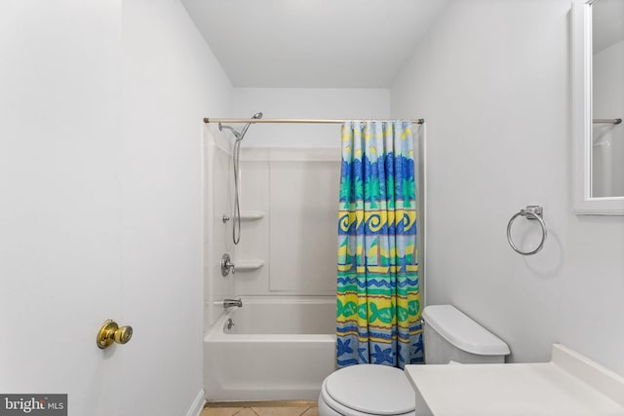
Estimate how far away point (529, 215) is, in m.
1.020
